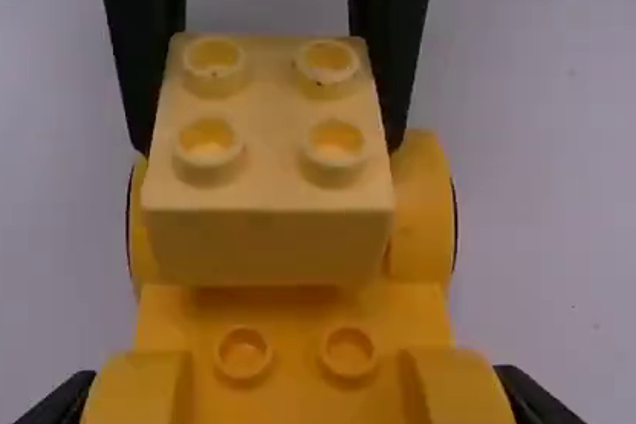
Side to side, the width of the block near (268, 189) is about 0.034 metres.
